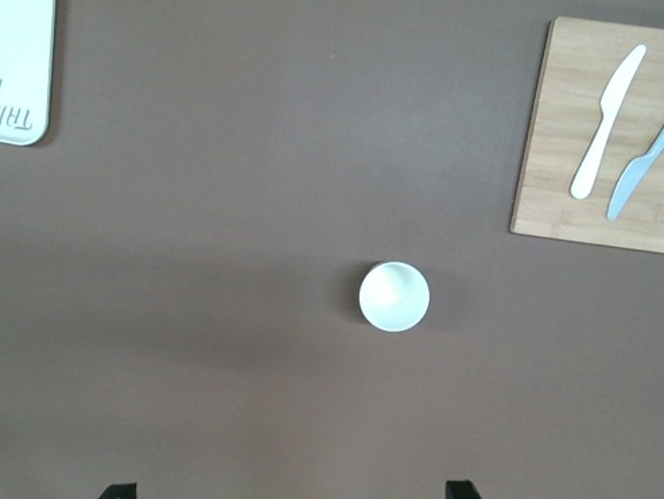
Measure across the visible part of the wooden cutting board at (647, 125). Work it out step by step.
Real size ≈ 24.0 cm
Endpoints: (632, 248), (660, 30)
Apparent size = √((660 - 632)² + (248 - 30)²) = 220 px
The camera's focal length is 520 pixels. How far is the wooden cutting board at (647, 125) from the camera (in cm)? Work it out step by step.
Distance = focal length × real size / apparent size = 520 × 24.0 / 220 = 56.7 cm
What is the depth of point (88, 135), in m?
0.62
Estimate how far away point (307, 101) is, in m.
0.61
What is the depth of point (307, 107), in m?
0.61
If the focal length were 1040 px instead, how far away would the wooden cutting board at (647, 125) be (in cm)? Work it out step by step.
Distance = focal length × real size / apparent size = 1040 × 24.0 / 220 = 113.5 cm
